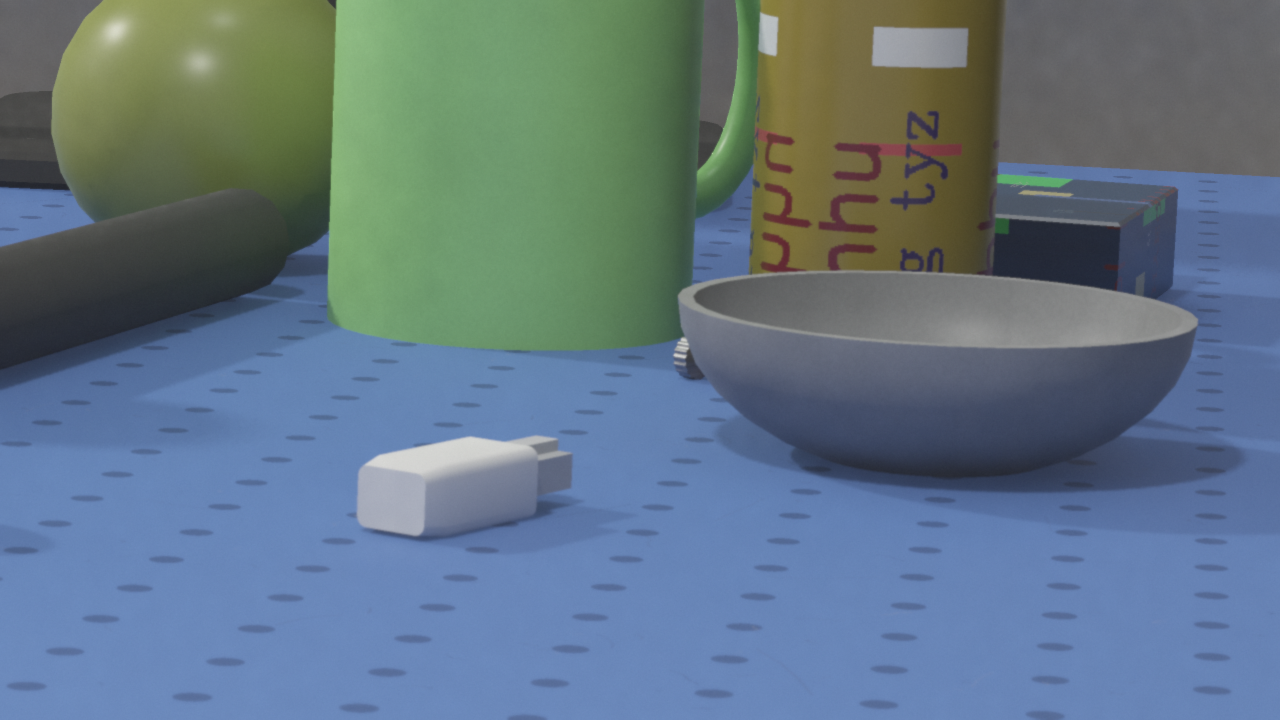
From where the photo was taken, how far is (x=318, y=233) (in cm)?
119.2

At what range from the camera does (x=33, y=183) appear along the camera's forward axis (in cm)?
133.8

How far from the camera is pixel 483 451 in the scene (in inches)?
34.82

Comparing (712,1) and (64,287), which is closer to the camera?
(64,287)

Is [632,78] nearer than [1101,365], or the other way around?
[1101,365]

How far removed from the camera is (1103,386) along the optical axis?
0.93m

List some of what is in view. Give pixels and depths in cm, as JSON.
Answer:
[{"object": "bowl", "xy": [935, 384], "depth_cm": 92.2}]

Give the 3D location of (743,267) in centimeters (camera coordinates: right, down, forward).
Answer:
(2.6, -2.3, 124.1)

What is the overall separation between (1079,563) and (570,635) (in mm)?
119

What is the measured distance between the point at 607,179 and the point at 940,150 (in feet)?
0.28

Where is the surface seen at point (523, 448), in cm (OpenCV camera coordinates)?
(-2.1, 1.6, 89.0)

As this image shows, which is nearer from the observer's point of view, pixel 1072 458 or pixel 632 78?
pixel 1072 458

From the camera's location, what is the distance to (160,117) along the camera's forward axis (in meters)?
1.16

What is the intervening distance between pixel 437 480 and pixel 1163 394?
164mm

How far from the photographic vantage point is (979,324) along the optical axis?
1016mm

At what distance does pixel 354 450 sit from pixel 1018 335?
147 mm

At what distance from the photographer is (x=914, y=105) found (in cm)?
104.0

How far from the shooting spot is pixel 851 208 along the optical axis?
3.423ft
